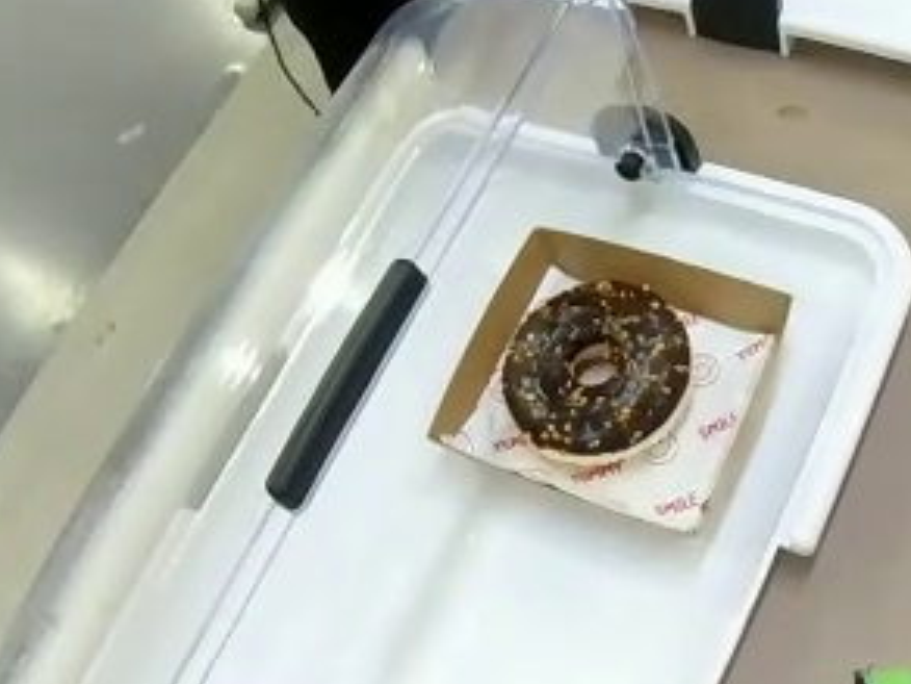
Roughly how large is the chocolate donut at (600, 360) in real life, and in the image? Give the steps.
Actual size: about 9.1 cm
Opposite edges: (511, 413), (681, 328)
Size in the image = sqrt((681 - 511)^2 + (413 - 328)^2) = 190 px
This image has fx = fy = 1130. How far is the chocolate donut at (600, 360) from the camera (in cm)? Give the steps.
Distance from the camera = focal length * actual size / size in the image = 1130 * 9.1 / 190 = 54.1 cm
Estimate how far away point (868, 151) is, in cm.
59.1
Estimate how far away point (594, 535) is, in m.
0.525
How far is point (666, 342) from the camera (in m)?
0.533
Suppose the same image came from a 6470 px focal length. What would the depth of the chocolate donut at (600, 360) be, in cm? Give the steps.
Distance from the camera = focal length * actual size / size in the image = 6470 * 9.1 / 190 = 309.9 cm
